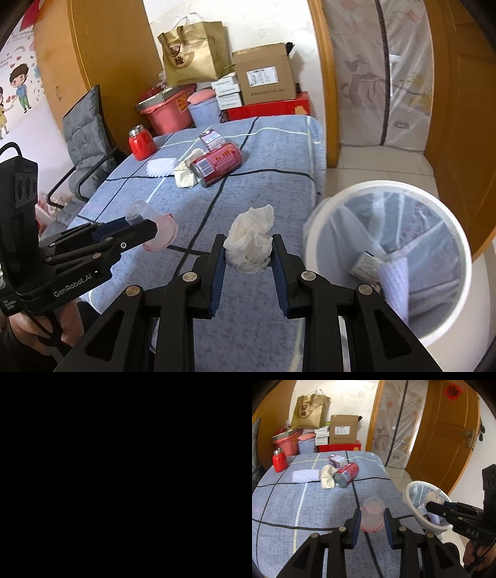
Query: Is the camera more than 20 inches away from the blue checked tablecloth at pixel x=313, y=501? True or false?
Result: False
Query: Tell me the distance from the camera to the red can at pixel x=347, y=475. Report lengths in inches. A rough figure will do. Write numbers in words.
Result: Ten inches
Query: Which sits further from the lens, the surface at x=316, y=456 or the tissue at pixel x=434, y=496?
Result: The surface at x=316, y=456
